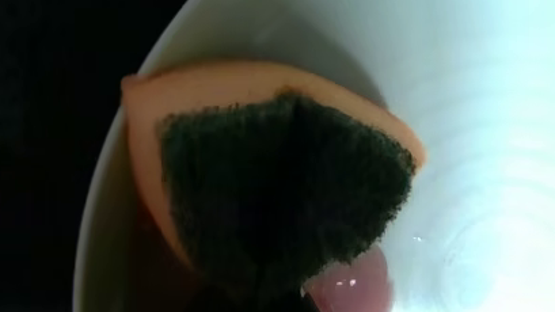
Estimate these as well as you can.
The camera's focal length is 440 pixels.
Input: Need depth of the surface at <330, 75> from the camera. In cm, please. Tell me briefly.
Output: 9.6 cm from the camera.
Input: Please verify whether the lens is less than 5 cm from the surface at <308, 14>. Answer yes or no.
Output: no
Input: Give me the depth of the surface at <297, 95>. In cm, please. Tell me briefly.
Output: I'd estimate 9.1 cm.
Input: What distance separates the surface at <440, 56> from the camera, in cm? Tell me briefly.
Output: 9.7 cm from the camera.
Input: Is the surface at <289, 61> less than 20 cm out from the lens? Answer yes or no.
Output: yes
